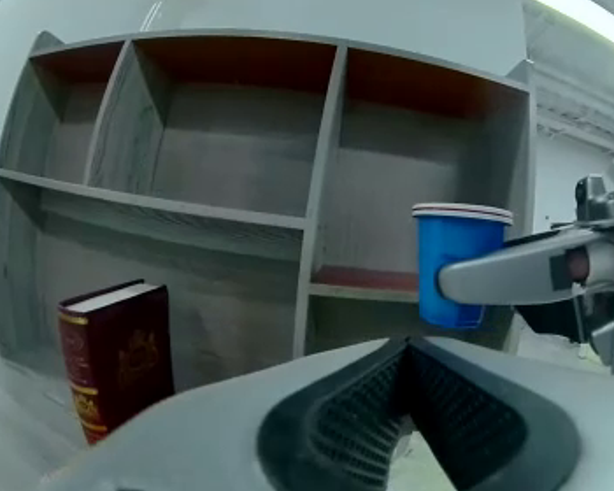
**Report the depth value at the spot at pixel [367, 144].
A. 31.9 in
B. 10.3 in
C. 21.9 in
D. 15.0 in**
D.

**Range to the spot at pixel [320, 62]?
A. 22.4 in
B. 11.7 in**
B.

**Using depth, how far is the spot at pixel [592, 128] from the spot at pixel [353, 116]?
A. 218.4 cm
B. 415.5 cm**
B.

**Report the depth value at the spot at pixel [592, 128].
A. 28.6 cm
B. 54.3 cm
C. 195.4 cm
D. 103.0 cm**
C.

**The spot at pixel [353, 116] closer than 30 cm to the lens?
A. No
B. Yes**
A.

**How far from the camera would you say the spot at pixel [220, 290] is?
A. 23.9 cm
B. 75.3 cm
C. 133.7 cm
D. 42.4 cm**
D.

